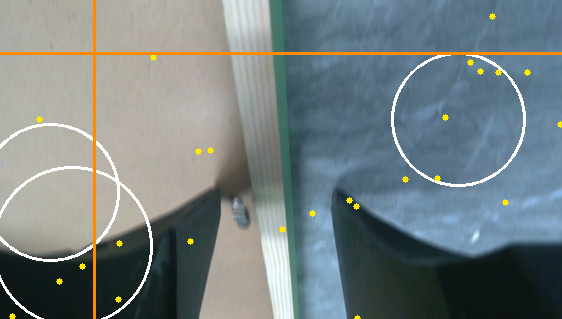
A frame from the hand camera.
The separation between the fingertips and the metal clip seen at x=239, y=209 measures 2.7 centimeters.
